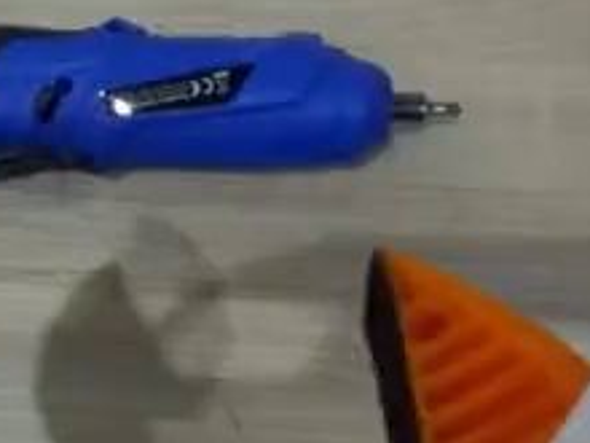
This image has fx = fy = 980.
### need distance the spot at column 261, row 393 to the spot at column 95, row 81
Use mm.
128

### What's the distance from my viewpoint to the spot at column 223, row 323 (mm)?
362

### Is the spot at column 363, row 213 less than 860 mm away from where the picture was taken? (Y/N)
Y.

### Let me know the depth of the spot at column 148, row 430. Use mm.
356

